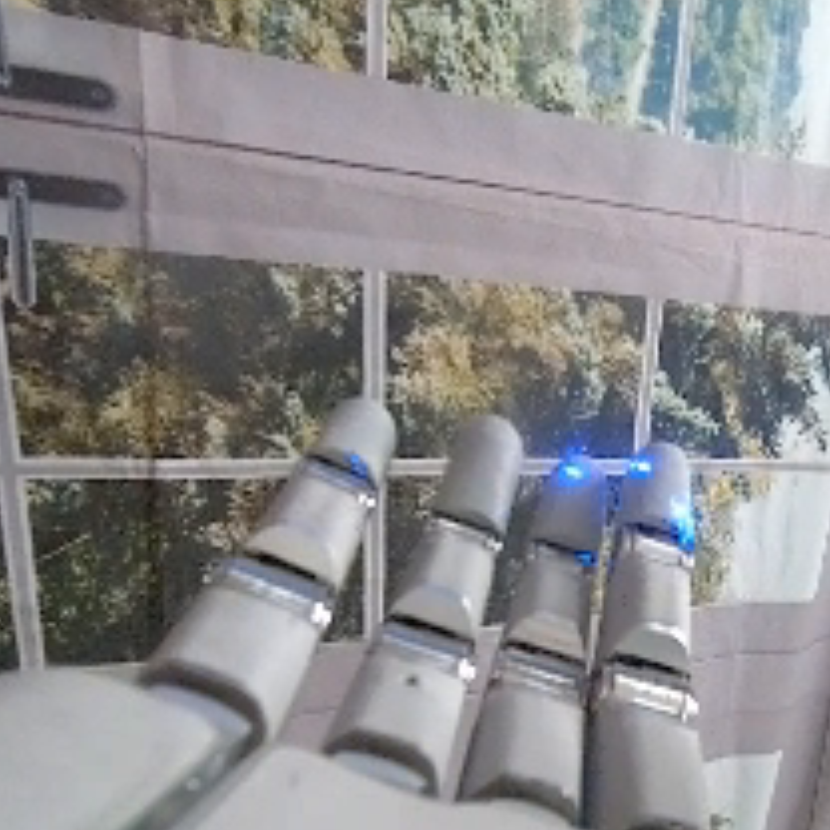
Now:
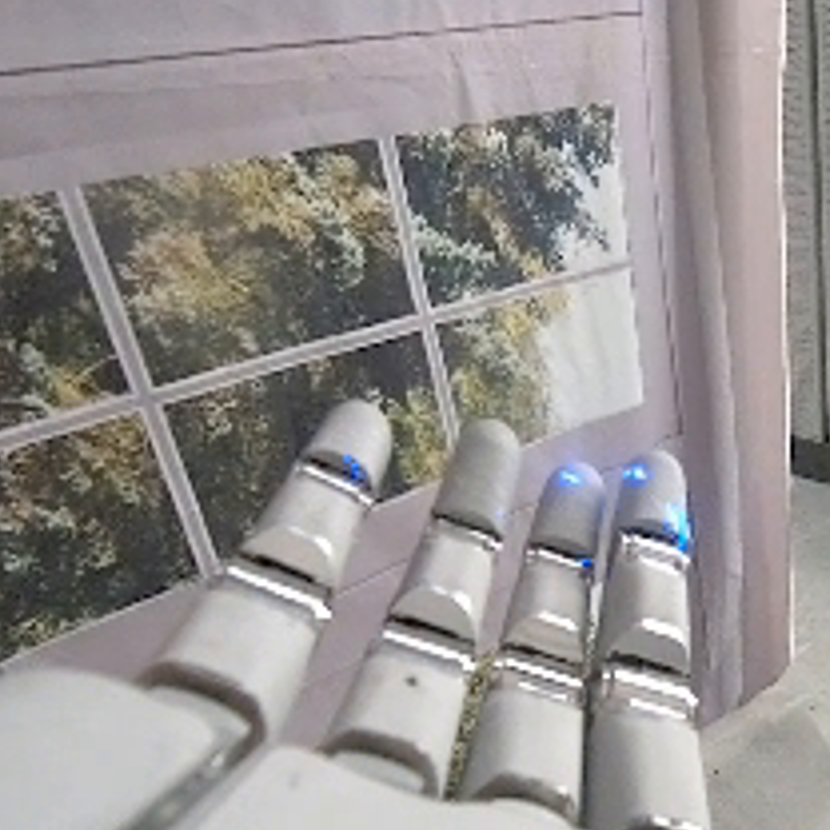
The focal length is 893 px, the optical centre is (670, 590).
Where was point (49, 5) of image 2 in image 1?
[414, 121]
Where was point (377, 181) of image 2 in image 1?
[636, 334]
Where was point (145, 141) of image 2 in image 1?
[452, 249]
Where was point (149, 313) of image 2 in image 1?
[404, 393]
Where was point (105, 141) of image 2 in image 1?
[420, 241]
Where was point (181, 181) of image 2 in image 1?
[469, 290]
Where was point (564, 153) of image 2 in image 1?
[811, 354]
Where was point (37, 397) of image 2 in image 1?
[286, 438]
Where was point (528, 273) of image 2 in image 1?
[744, 450]
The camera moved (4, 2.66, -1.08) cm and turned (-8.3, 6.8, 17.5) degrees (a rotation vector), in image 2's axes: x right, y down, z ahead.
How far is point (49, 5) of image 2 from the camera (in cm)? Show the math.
Same point in image 1: (414, 121)
Lens distortion: small, but non-square pixels can throw off triangulation
Depth by eye ≈ 47.5 cm
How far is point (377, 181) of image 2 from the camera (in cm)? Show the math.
Same point in image 1: (636, 334)
Lens distortion: small, but non-square pixels can throw off triangulation
Depth by eye ≈ 60.9 cm
